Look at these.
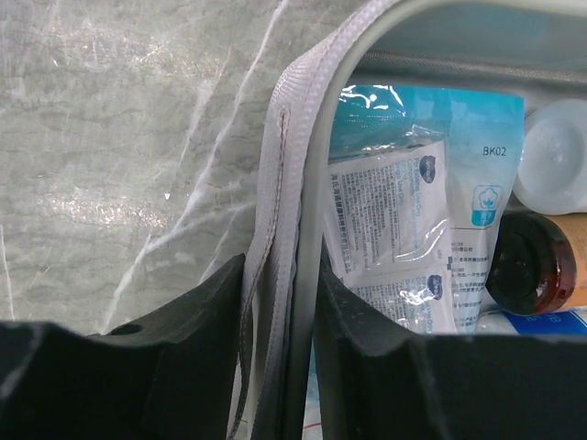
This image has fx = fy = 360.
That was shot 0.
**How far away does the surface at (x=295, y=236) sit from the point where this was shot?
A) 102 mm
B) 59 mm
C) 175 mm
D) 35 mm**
A

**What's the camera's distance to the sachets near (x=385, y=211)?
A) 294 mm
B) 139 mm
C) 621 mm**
B

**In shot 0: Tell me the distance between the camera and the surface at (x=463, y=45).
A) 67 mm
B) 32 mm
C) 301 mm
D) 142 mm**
D

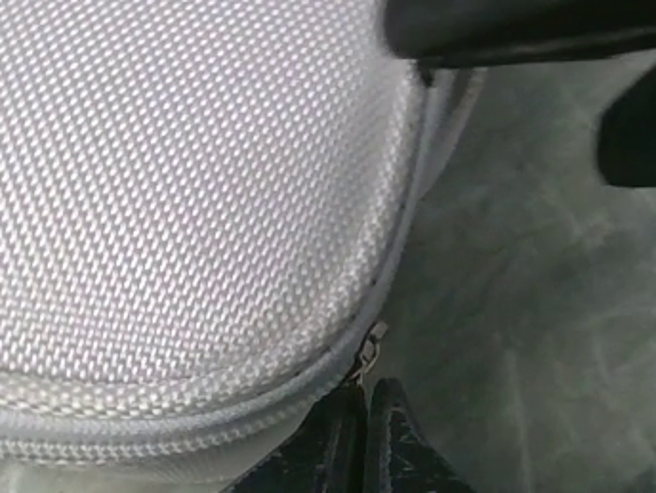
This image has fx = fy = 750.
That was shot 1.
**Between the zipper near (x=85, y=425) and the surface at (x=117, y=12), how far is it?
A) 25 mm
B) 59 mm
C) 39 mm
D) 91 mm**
B

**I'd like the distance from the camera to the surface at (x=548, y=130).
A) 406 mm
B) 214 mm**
B

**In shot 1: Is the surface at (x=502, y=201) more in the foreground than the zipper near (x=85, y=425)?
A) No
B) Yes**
A

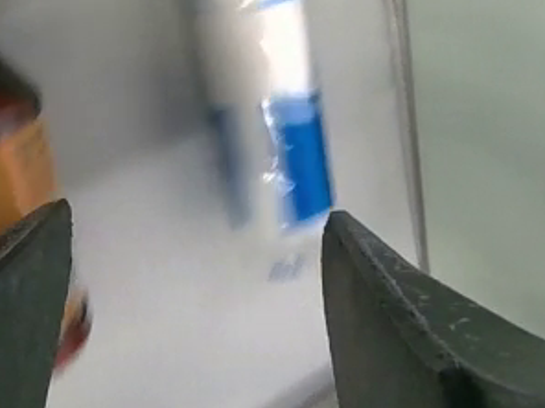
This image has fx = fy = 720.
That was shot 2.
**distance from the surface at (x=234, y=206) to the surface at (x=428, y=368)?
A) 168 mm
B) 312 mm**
A

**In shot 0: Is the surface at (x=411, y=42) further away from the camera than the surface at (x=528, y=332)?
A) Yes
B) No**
B

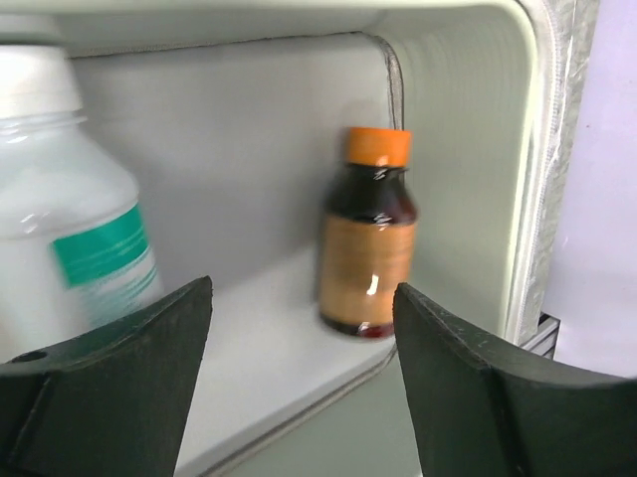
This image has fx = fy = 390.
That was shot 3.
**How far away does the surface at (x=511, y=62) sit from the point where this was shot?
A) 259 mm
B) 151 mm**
B

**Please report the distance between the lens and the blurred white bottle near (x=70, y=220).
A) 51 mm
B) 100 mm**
B

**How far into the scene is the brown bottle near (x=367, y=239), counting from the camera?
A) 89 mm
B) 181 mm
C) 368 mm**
B

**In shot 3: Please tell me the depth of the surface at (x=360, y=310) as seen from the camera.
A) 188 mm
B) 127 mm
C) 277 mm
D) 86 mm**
A

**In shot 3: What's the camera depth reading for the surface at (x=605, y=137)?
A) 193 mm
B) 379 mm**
B

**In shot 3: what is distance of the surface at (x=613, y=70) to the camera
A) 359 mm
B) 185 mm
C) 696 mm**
A

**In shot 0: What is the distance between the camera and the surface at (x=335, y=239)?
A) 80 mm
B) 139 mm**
B

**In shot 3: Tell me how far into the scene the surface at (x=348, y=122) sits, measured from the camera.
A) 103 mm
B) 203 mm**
B

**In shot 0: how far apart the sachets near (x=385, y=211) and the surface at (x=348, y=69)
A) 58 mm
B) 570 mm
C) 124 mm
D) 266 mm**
A

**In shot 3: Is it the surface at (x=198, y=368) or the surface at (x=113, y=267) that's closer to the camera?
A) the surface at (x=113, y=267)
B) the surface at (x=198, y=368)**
A

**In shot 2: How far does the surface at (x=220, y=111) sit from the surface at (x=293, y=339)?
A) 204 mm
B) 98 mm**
B

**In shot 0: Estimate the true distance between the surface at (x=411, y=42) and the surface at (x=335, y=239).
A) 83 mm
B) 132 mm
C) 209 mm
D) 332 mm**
A

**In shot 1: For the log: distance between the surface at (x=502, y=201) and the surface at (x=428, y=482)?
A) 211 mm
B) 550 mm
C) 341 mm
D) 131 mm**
D

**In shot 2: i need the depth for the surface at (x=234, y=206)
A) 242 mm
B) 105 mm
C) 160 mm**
A

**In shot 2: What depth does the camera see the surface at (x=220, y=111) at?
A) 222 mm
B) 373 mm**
A

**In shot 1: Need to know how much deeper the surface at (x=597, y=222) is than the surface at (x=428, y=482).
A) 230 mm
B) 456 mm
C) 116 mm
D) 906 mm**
C

